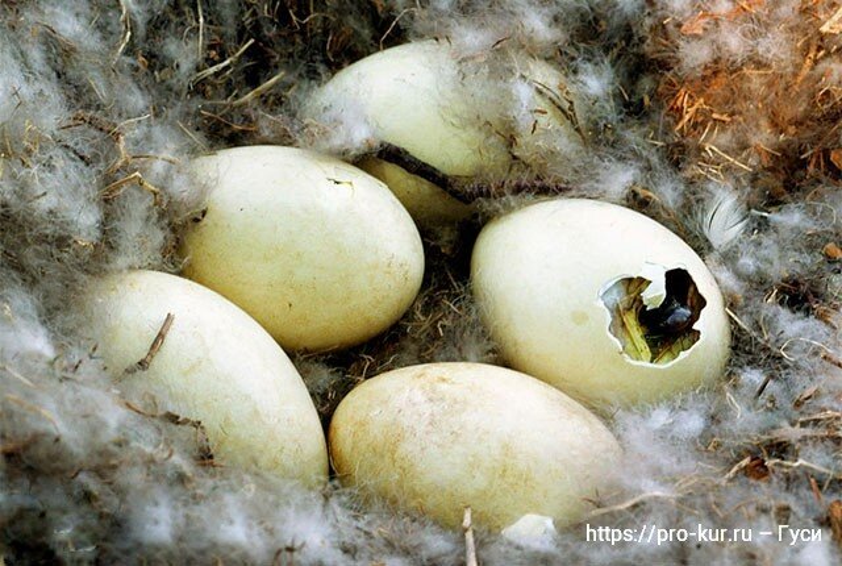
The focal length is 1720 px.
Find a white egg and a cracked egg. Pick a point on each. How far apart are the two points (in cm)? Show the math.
White egg: at (471, 445), depth: about 45.7 cm
Cracked egg: at (600, 302), depth: about 49.4 cm
Offset across the image: about 5.4 cm
Depth offset = 49.4 - 45.7 = 3.7 cm
Total distance = sqrt(offset across the image^2 + depth offset^2) = sqrt(5.4^2 + 3.7^2) = 6.5 cm
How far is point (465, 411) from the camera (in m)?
0.46
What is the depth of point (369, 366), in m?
0.53
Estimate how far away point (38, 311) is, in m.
0.45
